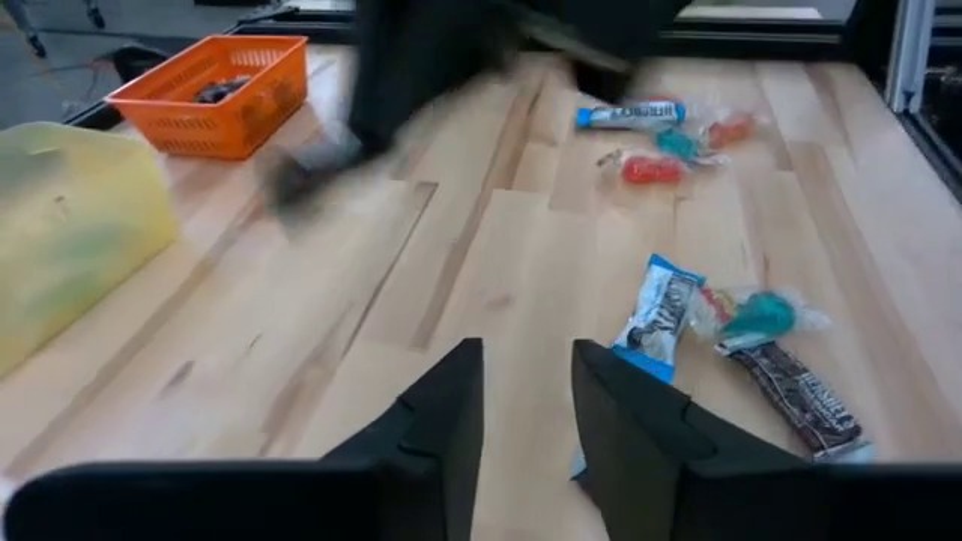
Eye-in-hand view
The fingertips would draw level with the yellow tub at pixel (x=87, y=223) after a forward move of 0.183 meters.
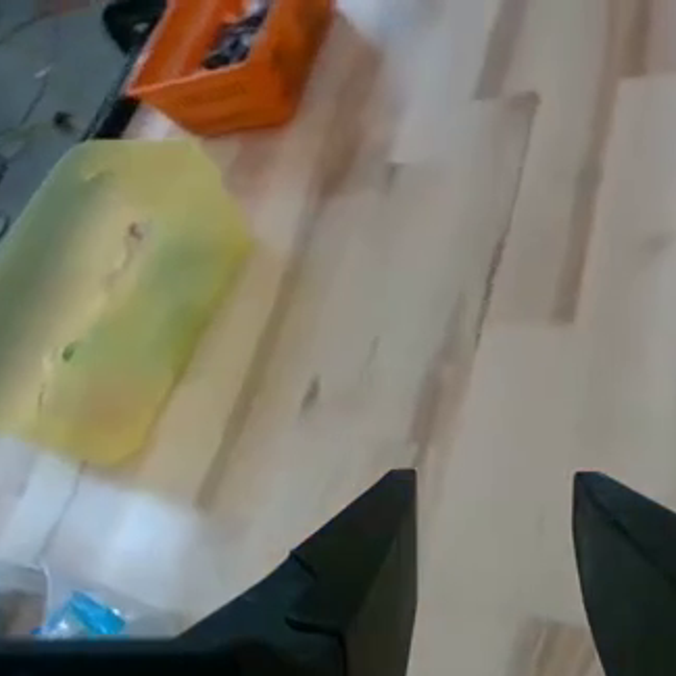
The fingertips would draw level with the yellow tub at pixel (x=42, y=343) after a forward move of 0.312 meters.
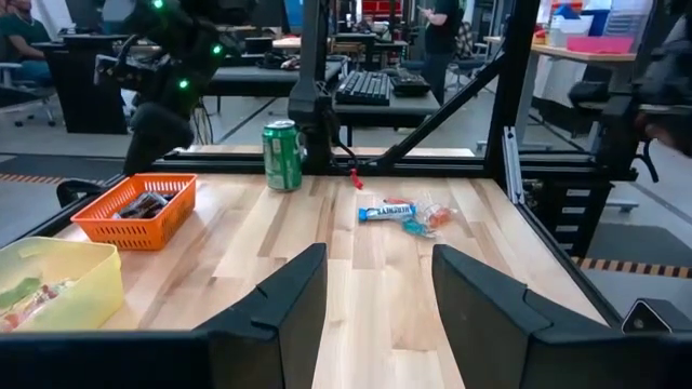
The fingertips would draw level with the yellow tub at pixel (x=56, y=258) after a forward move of 0.250 meters.
